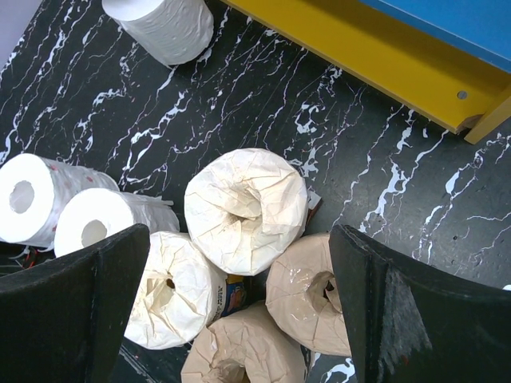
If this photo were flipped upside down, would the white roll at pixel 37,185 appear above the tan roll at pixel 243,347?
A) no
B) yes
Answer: A) no
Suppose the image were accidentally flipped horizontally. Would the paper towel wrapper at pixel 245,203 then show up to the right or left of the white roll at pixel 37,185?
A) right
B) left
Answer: B) left
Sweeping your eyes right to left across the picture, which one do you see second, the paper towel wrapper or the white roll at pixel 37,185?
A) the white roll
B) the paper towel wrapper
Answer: A) the white roll
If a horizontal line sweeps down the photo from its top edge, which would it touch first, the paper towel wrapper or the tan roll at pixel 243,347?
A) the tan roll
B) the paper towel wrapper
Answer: B) the paper towel wrapper
